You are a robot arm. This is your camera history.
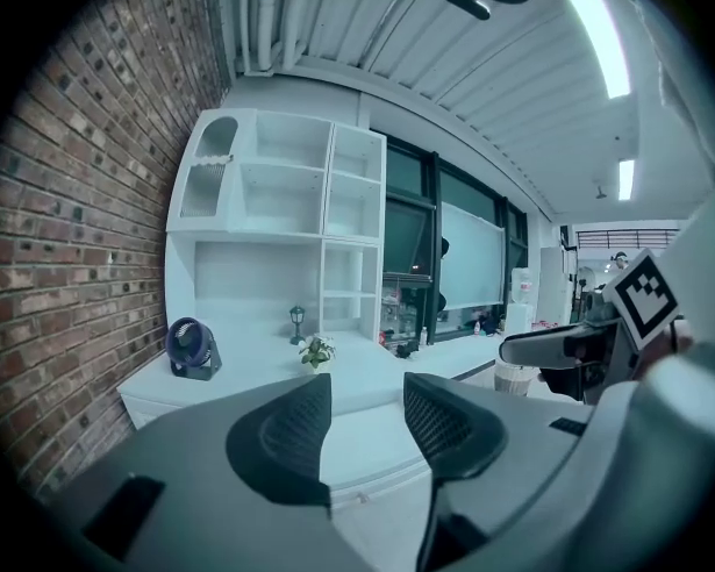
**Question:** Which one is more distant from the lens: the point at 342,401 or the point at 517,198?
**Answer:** The point at 517,198.

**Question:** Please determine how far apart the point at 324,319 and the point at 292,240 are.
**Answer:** 51.0 cm.

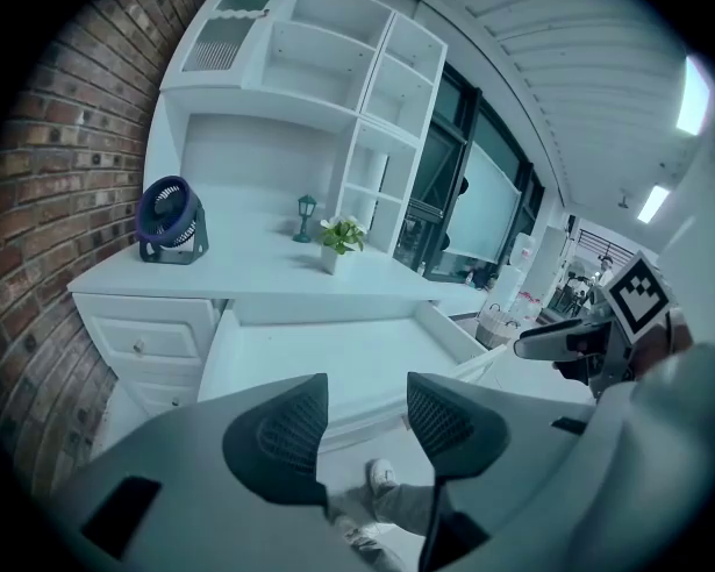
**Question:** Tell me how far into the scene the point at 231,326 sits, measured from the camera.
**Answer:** 30.9 cm.

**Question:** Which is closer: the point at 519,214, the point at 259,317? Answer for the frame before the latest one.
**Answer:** The point at 259,317.

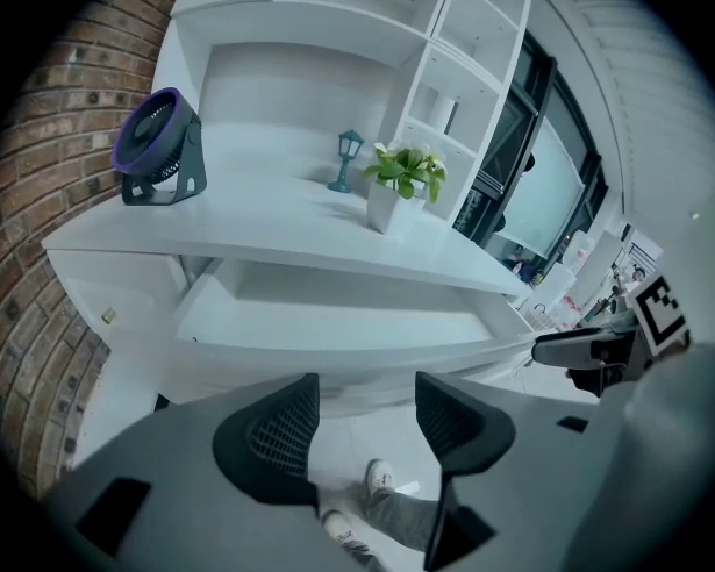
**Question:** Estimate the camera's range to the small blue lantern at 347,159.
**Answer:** 46.6 cm.

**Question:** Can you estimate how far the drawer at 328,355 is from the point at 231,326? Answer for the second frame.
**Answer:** 21.1 cm.

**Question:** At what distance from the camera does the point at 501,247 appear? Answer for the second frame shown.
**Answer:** 232.7 cm.

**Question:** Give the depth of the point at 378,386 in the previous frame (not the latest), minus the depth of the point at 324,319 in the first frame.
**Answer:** -74.8 cm.

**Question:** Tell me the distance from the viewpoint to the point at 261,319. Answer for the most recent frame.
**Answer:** 24.5 cm.

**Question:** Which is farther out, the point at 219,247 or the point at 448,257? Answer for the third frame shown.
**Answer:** The point at 448,257.

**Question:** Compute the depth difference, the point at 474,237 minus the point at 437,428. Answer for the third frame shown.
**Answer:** 131.7 cm.

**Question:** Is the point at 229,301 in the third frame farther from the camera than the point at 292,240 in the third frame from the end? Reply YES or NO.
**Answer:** NO.

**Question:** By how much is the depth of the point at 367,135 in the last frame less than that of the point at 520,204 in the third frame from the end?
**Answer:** 178.2 cm.

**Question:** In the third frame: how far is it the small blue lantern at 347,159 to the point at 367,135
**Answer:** 25.3 cm.

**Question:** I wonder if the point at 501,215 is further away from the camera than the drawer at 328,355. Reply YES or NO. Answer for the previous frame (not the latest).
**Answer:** YES.

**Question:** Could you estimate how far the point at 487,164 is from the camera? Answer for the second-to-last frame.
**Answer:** 152.8 cm.

